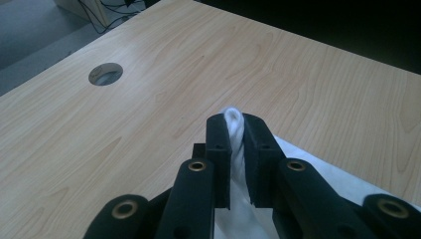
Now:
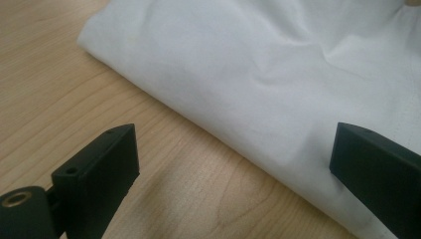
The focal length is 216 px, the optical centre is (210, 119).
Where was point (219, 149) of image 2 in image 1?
out of view
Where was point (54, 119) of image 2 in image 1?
out of view
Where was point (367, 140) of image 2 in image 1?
on the gripper
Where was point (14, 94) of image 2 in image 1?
out of view
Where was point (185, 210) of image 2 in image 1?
out of view
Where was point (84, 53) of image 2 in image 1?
out of view
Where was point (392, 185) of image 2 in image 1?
on the gripper
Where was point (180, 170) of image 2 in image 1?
out of view
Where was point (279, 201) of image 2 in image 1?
out of view
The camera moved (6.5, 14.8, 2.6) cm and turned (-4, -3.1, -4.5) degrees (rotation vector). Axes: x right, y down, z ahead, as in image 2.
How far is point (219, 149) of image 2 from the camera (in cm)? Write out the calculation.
Match in image 1: out of view, so can't triangulate
Depth by eye ≈ 12.5 cm
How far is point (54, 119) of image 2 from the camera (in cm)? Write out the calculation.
Match in image 1: out of view, so can't triangulate
Depth by eye ≈ 13.7 cm
